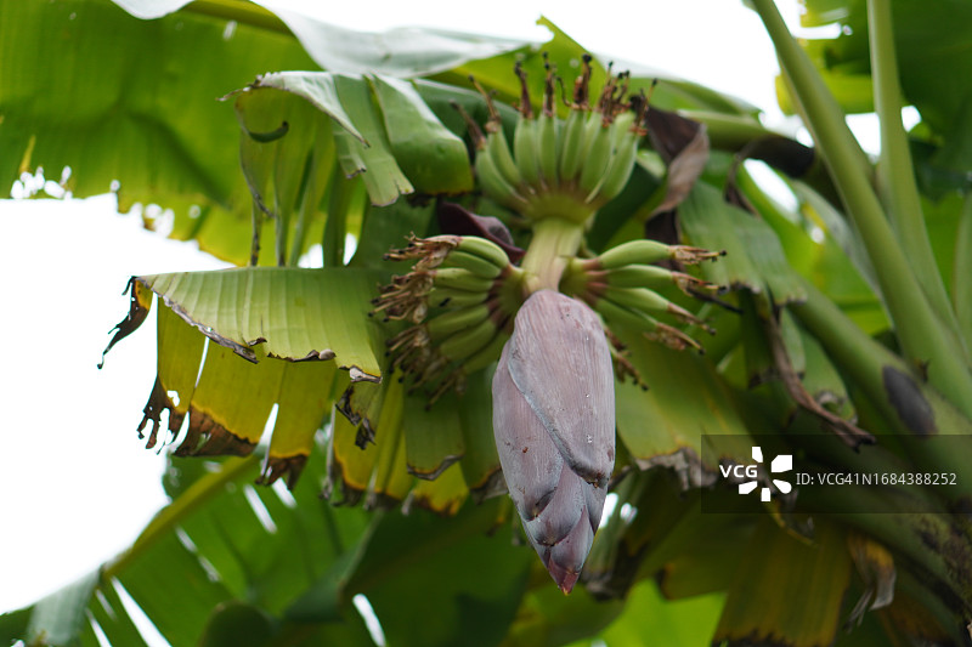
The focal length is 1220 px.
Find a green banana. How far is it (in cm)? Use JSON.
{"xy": [651, 254], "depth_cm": 116.8}
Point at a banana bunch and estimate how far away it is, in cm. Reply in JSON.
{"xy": [563, 148], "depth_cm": 124.7}
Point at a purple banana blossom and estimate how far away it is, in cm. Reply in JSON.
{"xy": [557, 426], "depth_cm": 97.4}
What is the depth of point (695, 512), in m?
1.510
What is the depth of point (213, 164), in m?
1.647
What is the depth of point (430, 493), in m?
1.397
